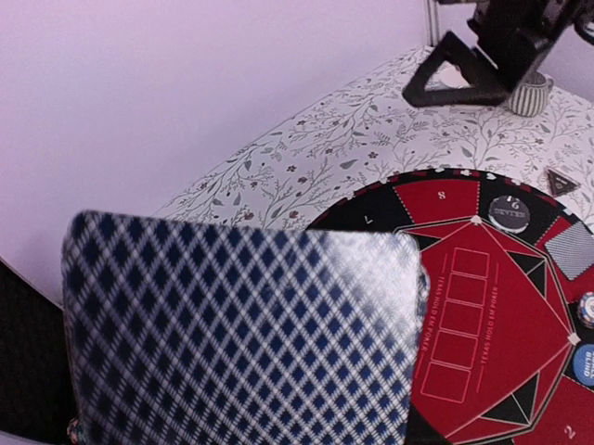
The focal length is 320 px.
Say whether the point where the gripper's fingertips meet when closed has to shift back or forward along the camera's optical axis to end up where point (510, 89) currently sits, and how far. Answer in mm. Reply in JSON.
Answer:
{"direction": "forward", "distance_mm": 80}

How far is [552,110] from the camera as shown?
18.74 inches

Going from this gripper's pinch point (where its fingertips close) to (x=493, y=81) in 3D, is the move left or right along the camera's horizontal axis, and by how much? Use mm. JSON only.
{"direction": "right", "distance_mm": 138}

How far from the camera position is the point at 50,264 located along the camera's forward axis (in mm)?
479

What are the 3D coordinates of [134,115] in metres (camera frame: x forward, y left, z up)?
(0.466, 0.269, 0.174)

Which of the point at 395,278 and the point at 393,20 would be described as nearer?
the point at 395,278

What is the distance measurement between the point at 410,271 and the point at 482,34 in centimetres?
21.4

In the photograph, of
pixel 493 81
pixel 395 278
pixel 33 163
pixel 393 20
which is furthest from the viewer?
pixel 393 20

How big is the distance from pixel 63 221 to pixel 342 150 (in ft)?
1.705

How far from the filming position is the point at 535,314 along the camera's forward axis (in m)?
0.275

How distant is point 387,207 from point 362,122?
0.228m

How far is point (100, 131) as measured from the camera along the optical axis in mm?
442

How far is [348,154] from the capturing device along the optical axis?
532mm

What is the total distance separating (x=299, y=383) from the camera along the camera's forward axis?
0.165 feet

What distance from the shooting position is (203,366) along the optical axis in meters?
0.048

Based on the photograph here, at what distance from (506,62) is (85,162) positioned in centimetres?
57.2

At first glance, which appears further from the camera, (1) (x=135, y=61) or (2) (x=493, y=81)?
(1) (x=135, y=61)

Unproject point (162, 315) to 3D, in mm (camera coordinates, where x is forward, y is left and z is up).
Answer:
(46, 21, -16)

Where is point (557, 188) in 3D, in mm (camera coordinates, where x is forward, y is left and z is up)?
(358, -392, 45)

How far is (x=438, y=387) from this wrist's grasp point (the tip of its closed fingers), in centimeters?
25.4

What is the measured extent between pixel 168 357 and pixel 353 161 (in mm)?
501

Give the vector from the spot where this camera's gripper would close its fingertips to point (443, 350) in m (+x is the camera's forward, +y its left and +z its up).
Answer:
(0.195, -0.156, -0.088)

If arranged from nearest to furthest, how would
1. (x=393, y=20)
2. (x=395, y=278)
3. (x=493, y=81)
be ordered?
1. (x=395, y=278)
2. (x=493, y=81)
3. (x=393, y=20)

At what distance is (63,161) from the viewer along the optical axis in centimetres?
42.2

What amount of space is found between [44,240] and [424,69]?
0.623 metres

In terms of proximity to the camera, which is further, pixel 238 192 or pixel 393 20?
pixel 393 20

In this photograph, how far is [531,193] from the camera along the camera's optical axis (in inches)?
14.75
